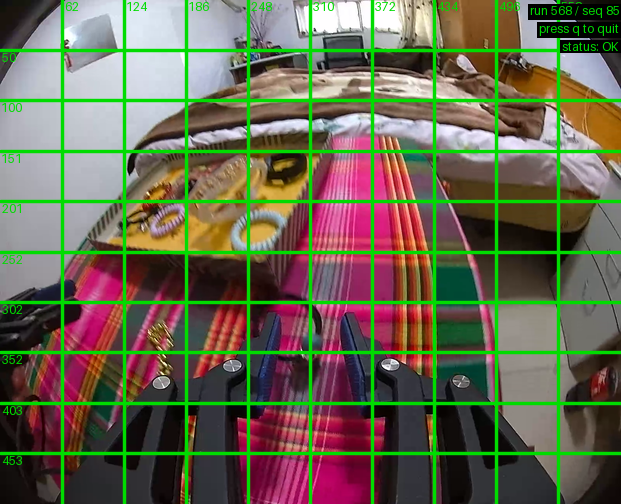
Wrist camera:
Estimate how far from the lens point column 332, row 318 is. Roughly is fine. 16 centimetres
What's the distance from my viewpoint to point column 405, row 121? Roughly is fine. 49 centimetres
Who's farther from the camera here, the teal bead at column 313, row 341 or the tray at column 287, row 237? The tray
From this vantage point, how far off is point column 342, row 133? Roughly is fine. 52 centimetres
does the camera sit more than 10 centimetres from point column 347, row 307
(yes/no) Yes
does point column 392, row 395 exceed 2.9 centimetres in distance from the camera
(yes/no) Yes
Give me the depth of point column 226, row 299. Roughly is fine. 18 centimetres
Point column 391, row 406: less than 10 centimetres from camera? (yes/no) Yes
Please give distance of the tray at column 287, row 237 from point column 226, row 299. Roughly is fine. 7 centimetres
